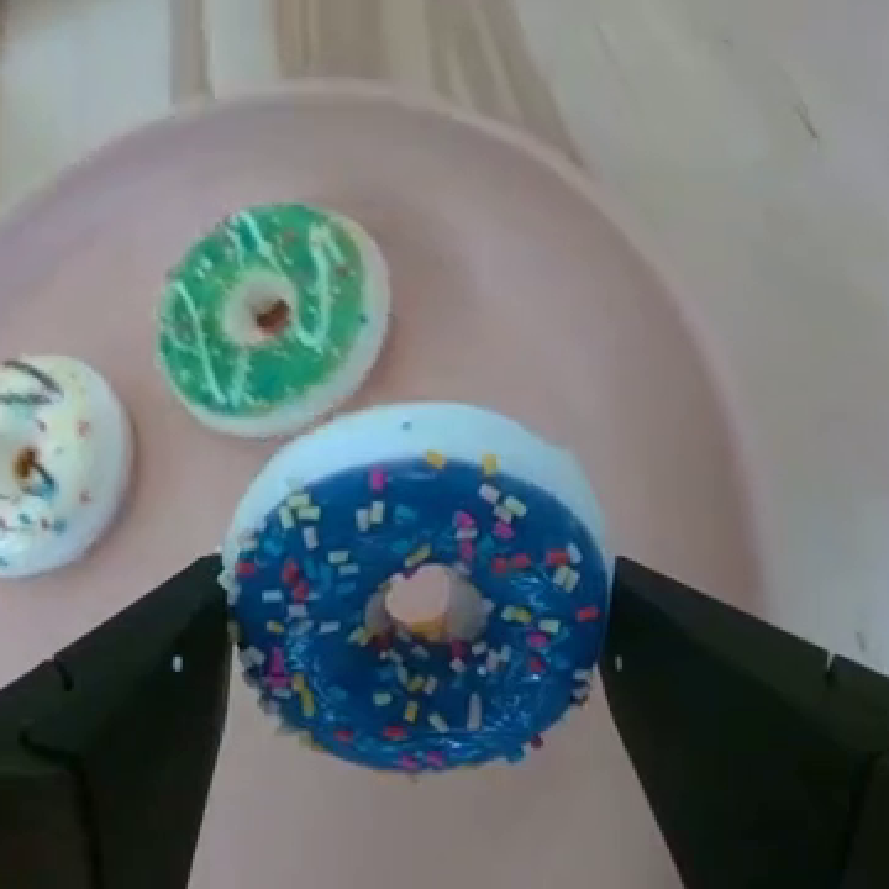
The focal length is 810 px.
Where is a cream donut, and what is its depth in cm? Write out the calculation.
Location: (33, 435)
Endpoints: (32, 356), (32, 574)
Apparent span = 574 - 356 = 218 px
True span ≈ 4.7 cm
Distance = focal length * true span / apparent span = 810 * 4.7 / 218 = 17.5 cm
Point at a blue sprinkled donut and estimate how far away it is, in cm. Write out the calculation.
Location: (374, 505)
Endpoints: (233, 614), (607, 560)
Apparent span = sqrt((607 - 233)^2 + (614 - 560)^2) = 378 px
True span ≈ 4.3 cm
Distance = focal length * true span / apparent span = 810 * 4.3 / 378 = 9.2 cm
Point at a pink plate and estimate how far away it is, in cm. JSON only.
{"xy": [539, 334], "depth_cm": 14.0}
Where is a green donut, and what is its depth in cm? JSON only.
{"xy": [275, 292], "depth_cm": 15.6}
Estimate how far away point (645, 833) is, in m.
0.12
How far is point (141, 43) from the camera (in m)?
0.22
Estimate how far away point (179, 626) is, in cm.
8.3
